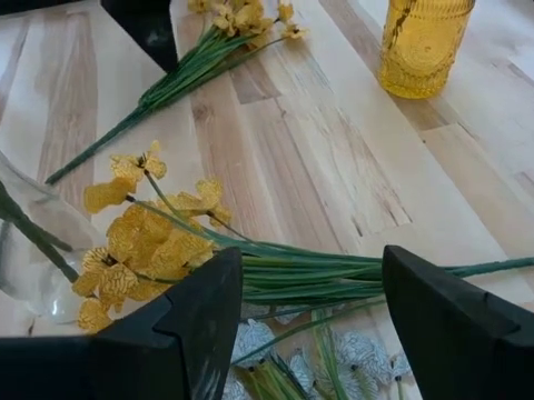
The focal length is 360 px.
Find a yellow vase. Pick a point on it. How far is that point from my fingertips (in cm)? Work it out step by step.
Where the fingertips would meet: at (311, 262), depth ~ 10.9 cm
Yellow vase: at (426, 22), depth ~ 28.3 cm
Forward = object depth - fingertip depth = 28.3 - 10.9 = 17.4 cm
Right of the fingertips ~ 10.8 cm
Down from the fingertips ~ -16.0 cm
Straight-line distance = sqrt(forward**2 + right**2 + down**2) = sqrt(17.4**2 + 10.8**2 + (-16.0)**2) = 26.0 cm
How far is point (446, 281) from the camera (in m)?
0.08
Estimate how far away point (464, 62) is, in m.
0.36
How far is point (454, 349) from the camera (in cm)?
6.9
